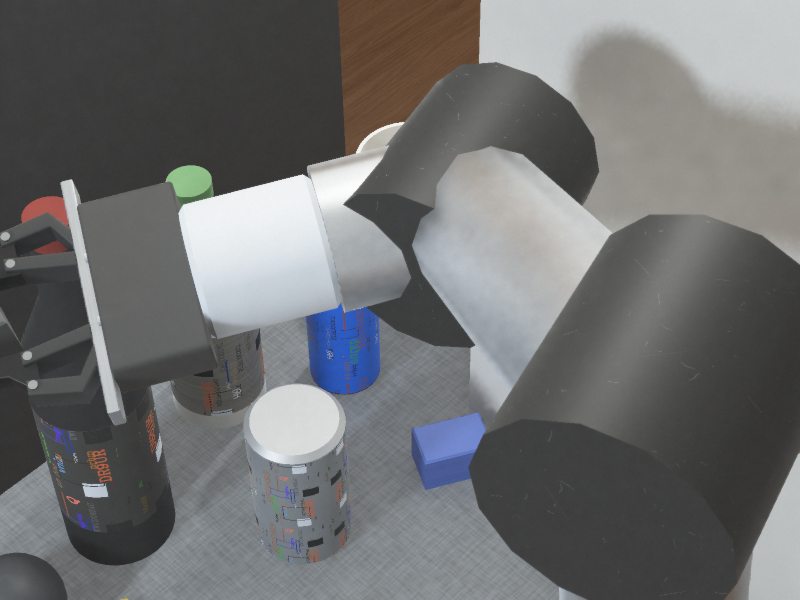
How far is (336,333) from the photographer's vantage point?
1174 mm

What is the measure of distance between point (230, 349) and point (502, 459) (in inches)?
24.72

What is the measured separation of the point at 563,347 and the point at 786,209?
0.359m

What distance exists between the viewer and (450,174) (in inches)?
29.24

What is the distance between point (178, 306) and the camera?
769 millimetres

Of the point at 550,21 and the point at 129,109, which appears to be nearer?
the point at 550,21

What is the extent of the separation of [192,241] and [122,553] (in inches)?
16.62

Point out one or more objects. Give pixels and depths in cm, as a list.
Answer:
- can (299,472): 104.8 cm

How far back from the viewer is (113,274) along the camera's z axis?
0.777m

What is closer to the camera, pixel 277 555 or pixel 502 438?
pixel 502 438

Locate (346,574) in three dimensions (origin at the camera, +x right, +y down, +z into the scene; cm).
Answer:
(-3.6, 18.7, 112.4)

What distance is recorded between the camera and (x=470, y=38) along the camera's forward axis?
288.0 cm

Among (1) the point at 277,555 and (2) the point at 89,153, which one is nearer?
(1) the point at 277,555

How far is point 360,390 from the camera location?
1.226 metres

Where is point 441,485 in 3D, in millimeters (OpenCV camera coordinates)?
(29, 132, 1170)

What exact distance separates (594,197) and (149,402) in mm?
312

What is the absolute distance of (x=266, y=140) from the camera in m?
1.796

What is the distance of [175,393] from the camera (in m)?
1.204
